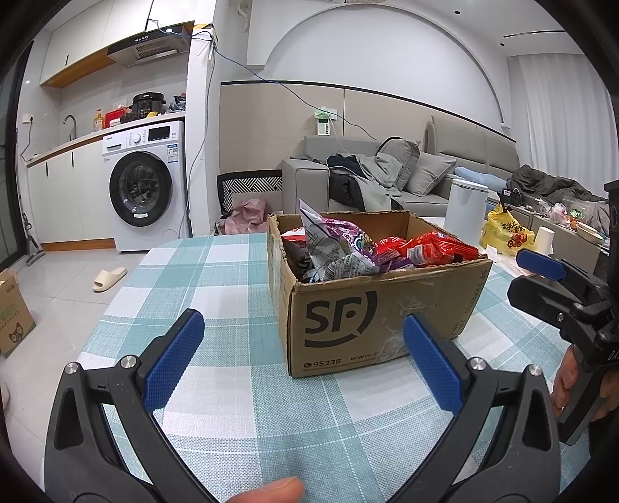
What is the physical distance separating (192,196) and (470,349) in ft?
5.03

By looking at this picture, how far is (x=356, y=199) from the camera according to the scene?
127.8 centimetres

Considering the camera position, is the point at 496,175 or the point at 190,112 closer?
the point at 190,112

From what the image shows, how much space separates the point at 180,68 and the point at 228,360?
2210mm

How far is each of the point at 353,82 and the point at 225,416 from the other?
2287mm

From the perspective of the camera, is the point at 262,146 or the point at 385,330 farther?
the point at 262,146

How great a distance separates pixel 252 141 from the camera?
1.79 m

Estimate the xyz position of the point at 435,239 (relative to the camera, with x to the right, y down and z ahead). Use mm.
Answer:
(137, -4, 218)

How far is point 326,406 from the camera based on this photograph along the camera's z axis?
0.559 ft

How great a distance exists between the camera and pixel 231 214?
73.62 inches

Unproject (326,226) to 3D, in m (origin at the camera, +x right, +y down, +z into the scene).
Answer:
(0.018, -0.012, 0.186)

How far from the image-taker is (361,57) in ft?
5.38

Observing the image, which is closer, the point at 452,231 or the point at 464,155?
the point at 452,231

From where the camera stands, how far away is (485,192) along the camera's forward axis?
24.28 inches

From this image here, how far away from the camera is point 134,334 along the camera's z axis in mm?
223

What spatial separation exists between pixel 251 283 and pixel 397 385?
24.9 centimetres

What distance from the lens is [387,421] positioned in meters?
0.15

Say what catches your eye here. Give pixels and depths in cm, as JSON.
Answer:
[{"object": "open cardboard box", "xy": [348, 321], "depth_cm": 17.4}, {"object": "yellow bag", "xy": [507, 228], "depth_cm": 70.9}, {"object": "table", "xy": [231, 406], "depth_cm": 16.5}, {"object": "purple bag", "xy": [348, 231], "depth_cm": 18.7}, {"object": "washing machine", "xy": [147, 185], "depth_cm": 129.9}, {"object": "grey sofa", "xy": [425, 204], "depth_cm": 146.5}]
